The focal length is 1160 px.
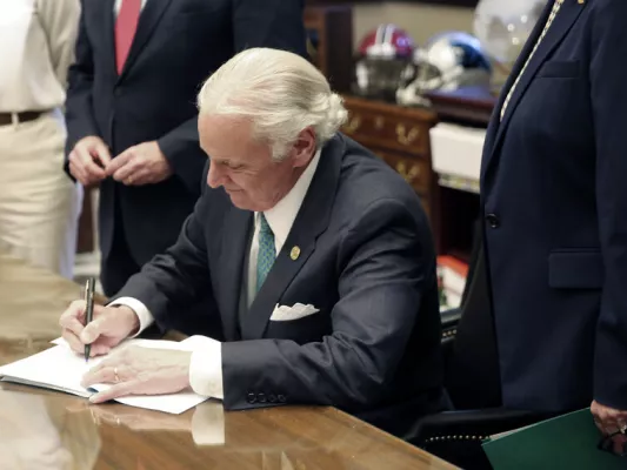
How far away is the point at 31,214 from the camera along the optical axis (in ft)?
10.3

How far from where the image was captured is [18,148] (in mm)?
3122

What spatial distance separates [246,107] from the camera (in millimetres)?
1974

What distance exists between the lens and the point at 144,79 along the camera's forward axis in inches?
111

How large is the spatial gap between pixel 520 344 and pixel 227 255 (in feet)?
1.88

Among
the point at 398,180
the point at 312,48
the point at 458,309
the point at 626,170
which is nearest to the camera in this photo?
the point at 626,170

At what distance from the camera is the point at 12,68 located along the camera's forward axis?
10.0 ft

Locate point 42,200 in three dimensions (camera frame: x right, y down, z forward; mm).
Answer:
(-738, -95, 3148)

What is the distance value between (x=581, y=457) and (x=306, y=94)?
2.50 feet

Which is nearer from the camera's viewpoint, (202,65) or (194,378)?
(194,378)

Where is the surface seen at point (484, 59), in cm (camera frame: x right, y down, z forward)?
(63, -65, 434)

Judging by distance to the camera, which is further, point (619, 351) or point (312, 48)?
point (312, 48)

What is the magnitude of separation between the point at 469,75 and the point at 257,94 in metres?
2.47

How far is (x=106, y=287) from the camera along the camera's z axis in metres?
3.00

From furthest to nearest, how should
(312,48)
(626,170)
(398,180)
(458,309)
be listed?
(312,48) > (458,309) > (398,180) > (626,170)

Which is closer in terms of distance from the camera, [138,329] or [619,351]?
[619,351]

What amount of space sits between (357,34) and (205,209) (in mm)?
3351

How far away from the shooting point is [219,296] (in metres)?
2.25

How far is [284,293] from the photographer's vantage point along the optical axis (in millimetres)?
2064

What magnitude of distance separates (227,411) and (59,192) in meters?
1.51

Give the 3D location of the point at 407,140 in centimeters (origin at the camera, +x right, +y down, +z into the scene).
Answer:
(35, -36, 439)

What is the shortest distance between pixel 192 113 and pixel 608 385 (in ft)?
4.54

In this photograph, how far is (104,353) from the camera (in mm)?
2084
